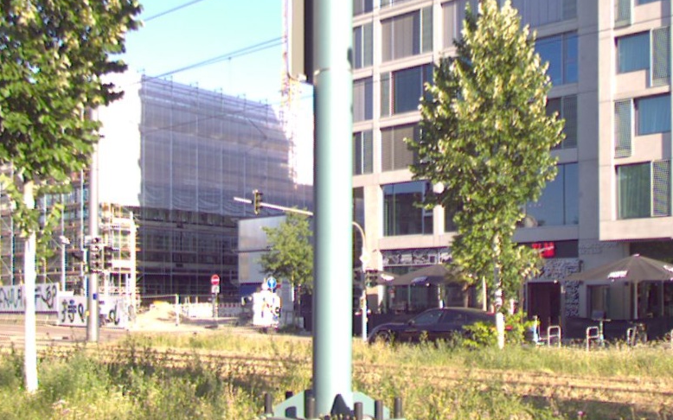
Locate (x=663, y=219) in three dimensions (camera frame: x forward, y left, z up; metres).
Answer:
(37.16, -13.93, -0.44)

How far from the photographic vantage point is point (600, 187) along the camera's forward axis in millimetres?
41356

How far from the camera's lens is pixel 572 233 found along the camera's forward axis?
42.0m

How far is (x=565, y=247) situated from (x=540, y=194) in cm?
2494

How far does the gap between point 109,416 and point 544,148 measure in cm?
1209

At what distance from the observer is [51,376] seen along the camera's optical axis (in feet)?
34.9

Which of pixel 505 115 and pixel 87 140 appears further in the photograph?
pixel 505 115

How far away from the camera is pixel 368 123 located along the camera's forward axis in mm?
51175

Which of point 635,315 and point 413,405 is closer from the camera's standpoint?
point 413,405

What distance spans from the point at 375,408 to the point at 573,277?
31.1m

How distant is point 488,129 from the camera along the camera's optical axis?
720 inches

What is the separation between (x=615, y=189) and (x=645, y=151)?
2.10m

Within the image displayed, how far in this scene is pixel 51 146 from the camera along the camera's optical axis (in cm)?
1051

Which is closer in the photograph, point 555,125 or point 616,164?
point 555,125

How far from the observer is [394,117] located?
50130mm

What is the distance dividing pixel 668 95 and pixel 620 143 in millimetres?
2738

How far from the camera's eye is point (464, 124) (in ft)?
59.4

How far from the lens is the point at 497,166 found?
18.1 metres

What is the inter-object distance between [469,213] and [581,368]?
470 cm

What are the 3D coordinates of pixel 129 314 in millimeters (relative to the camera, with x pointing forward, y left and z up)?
(56440, 13702, -6736)

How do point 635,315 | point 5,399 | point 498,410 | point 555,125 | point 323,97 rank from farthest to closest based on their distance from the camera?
point 635,315
point 555,125
point 5,399
point 498,410
point 323,97

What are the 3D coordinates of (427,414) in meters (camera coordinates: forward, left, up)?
(8.24, -0.89, -1.92)

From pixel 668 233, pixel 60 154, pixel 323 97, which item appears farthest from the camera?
pixel 668 233
